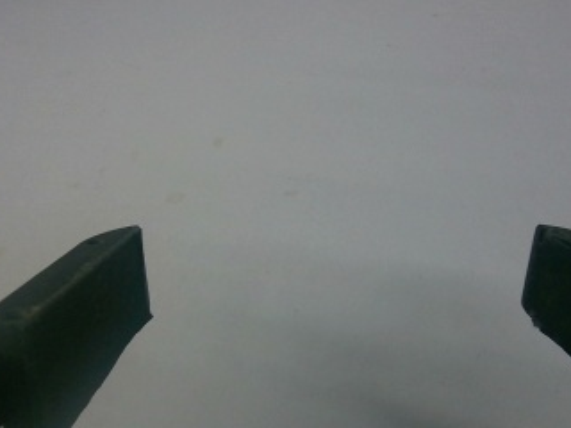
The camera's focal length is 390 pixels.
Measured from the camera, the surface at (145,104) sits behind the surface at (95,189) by 44mm.
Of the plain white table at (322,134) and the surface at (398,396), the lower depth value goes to the surface at (398,396).
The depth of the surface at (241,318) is 154mm.
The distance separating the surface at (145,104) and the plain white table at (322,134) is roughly 120mm.
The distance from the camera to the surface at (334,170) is 195mm.
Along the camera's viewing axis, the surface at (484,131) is 200mm out.
